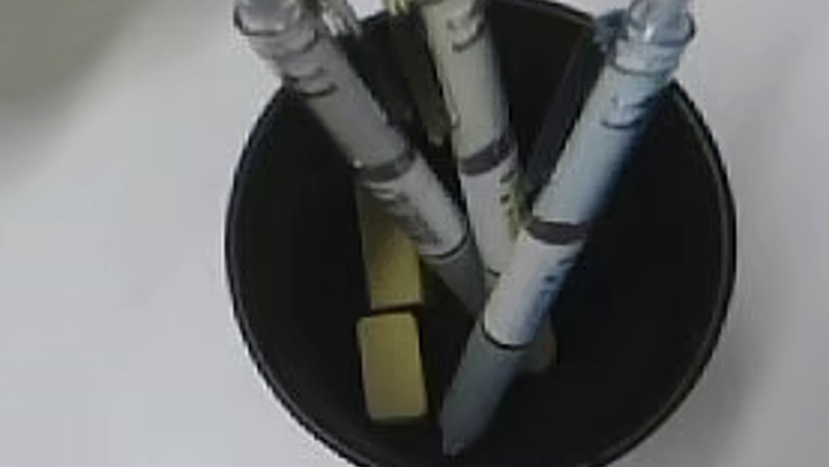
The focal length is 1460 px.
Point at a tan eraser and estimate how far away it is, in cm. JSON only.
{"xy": [387, 336], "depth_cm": 30.3}
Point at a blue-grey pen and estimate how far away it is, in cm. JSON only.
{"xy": [659, 28], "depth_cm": 21.8}
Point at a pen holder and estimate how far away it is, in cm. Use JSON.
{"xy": [644, 297], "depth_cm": 27.9}
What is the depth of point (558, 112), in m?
0.242
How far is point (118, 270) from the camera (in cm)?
34.3
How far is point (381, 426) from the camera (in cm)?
30.7
